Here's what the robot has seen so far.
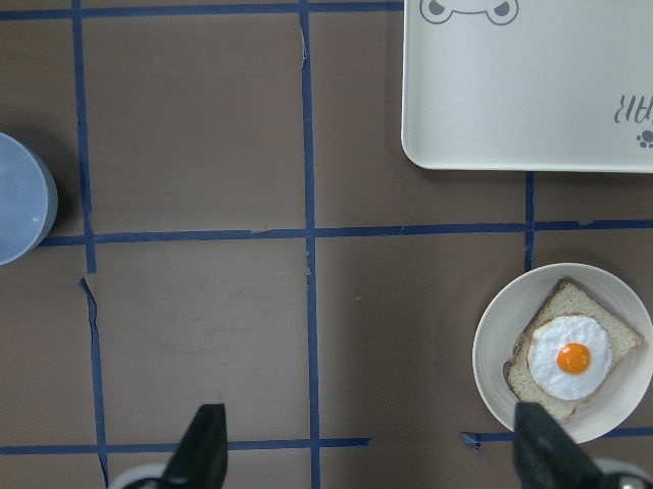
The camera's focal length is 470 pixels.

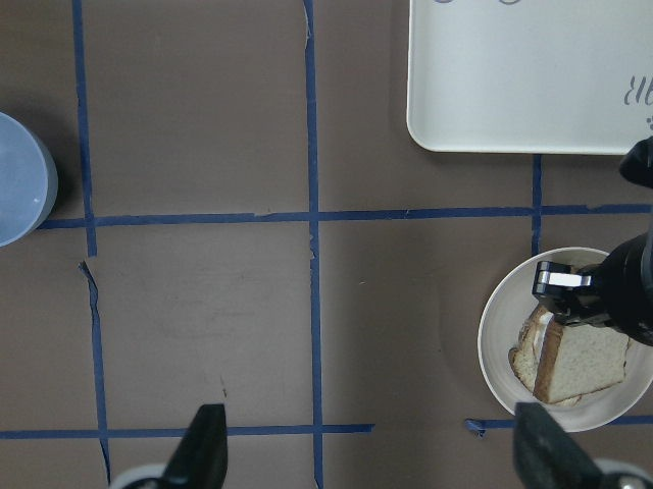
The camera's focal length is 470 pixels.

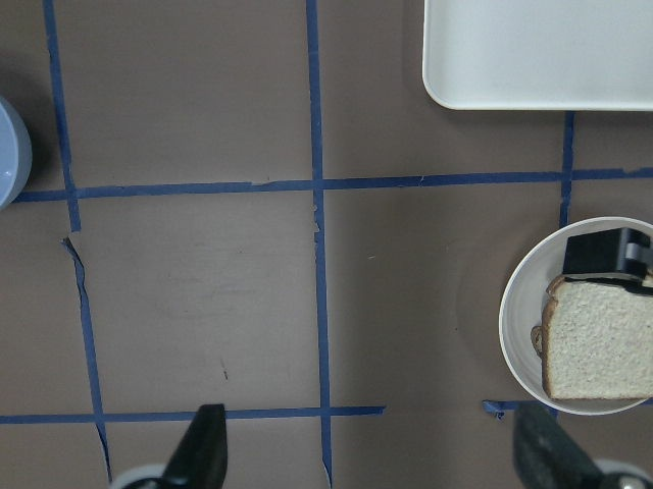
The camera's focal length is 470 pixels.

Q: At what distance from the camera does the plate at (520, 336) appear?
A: 0.481 m.
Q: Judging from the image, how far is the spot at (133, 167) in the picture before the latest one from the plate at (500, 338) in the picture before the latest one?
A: roughly 0.436 m
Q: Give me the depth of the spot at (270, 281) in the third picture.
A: Maybe 0.475 m.
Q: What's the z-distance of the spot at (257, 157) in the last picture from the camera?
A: 0.454 m or so.
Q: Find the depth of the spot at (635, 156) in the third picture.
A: It's 0.453 m away.
